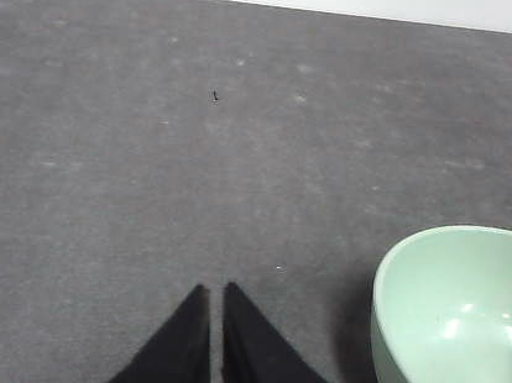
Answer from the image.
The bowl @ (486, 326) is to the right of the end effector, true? yep
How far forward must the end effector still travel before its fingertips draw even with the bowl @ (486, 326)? Estimated 5.5 inches.
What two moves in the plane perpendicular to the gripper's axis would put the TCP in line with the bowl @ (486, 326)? Move the gripper 5.5 inches to the right and 4.3 inches down.
